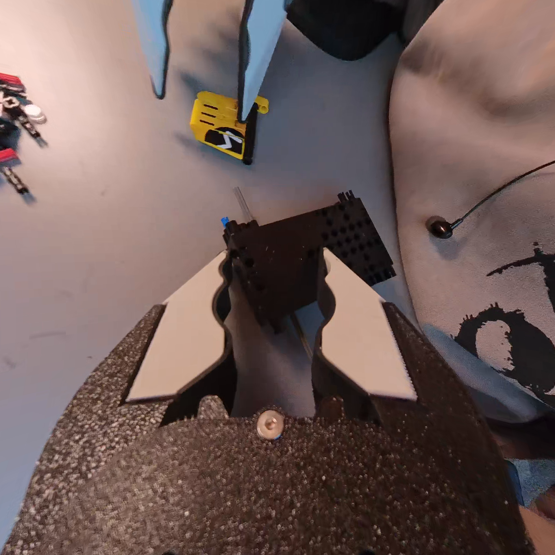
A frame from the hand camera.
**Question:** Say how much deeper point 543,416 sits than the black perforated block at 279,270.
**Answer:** It's 51 mm farther away.

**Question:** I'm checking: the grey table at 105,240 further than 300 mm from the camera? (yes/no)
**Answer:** no

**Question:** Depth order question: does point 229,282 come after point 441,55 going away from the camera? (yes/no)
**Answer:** no

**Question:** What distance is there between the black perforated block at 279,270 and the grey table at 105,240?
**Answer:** Roughly 105 mm in a straight line.

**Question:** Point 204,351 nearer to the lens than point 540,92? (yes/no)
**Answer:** yes

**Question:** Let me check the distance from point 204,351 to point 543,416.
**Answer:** Looks like 288 mm.

